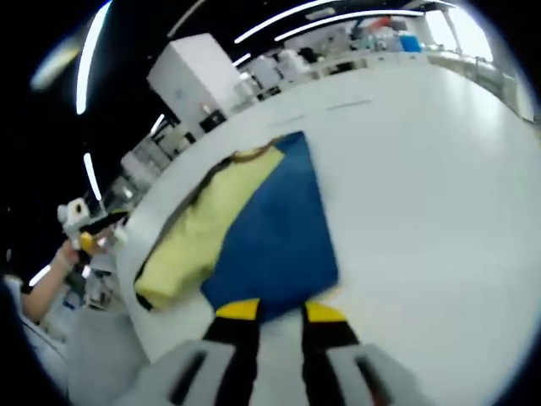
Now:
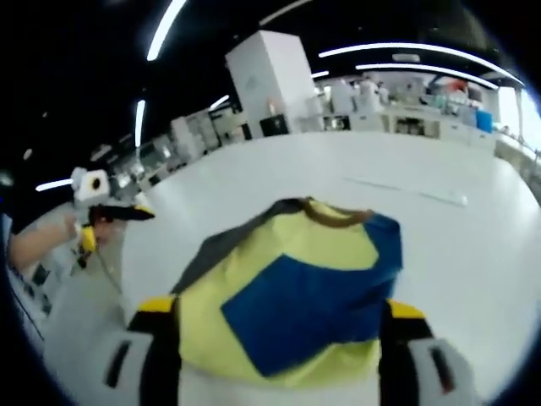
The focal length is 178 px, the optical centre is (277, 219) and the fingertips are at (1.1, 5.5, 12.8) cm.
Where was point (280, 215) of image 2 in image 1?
[216, 173]
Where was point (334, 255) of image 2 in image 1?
[257, 175]
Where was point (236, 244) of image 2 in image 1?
[187, 204]
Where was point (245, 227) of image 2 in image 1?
[193, 193]
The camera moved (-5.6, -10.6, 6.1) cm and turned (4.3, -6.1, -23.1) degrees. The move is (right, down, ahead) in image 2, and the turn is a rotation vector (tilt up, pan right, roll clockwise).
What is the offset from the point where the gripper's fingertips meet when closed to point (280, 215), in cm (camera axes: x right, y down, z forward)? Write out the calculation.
Match in image 1: (216, 173)
Lens distortion: too large to triangulate
Depth: about 34.7 cm
Right of the camera = (x - centre x) * depth / focal length = (280 - 277) * 34.7 / 178 = 0.6 cm
Down from the camera = (y - centre y) * depth / focal length = (215 - 219) * 34.7 / 178 = -0.8 cm
Offset = (right, down, depth) - fingertips = (0.6, -0.8, 34.7) - (1.1, 5.5, 12.8) = (-0.5, -6.3, 21.9) cm
Between the fingers? no
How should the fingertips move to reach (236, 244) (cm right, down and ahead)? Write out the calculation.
Match in image 1: (187, 204)
Lens distortion: too large to triangulate
Depth: about 27.5 cm
Right of the camera: about -6.6 cm
Down from the camera: about 4.1 cm
Offset = (right, down, depth) - fingertips = (-6.6, 4.1, 27.5) - (1.1, 5.5, 12.8) = (-7.7, -1.4, 14.7) cm
Between the fingers? no
